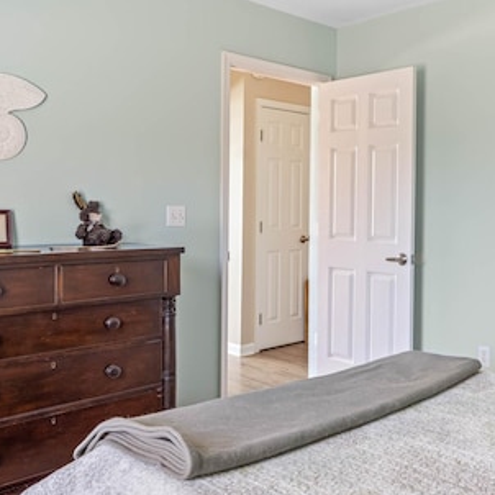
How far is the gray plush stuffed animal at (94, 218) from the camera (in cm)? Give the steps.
Endpoints: (82, 193), (82, 244)
True span: about 23.9 cm
Span in the image = 244 - 193 = 51 px
Focal length: about 580 px
Depth = focal length * true span / span in the image = 580 * 23.9 / 51 = 271.8 cm
